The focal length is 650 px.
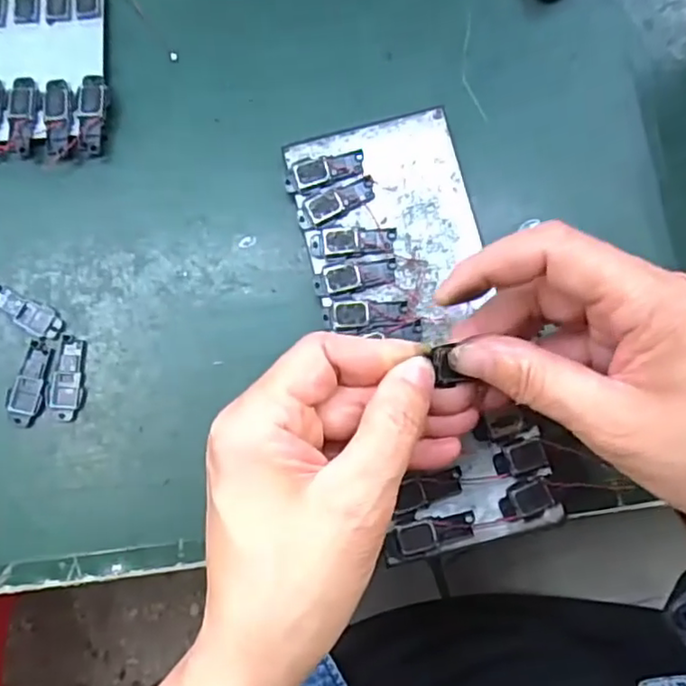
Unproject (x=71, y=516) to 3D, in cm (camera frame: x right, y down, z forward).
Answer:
(-12.6, 8.1, 29.9)

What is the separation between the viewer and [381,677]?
378 millimetres

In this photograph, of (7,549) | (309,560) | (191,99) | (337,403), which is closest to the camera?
(309,560)

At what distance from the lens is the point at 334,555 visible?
20.1 centimetres

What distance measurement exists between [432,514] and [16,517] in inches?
7.56

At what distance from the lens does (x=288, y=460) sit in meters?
0.211

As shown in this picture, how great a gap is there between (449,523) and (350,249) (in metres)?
0.133

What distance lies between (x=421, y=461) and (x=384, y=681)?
0.633 ft

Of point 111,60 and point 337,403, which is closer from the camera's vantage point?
point 337,403

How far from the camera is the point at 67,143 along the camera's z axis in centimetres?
32.0

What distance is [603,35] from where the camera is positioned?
0.326 metres

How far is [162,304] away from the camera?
0.313m

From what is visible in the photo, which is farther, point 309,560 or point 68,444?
point 68,444

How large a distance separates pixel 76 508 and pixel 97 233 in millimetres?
133

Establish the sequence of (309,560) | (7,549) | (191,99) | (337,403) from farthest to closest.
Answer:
(191,99) > (7,549) > (337,403) > (309,560)

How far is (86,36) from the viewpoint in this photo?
329 millimetres

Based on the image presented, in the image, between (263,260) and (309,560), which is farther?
(263,260)

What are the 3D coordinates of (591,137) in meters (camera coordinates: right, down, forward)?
(0.123, -0.102, 0.320)

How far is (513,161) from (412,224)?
0.063 metres

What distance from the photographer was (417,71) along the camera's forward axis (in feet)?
1.078

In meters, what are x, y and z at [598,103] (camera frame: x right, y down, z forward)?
(0.128, -0.120, 0.322)

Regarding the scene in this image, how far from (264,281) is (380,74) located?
4.81 inches

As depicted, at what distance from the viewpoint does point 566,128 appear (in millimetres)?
322
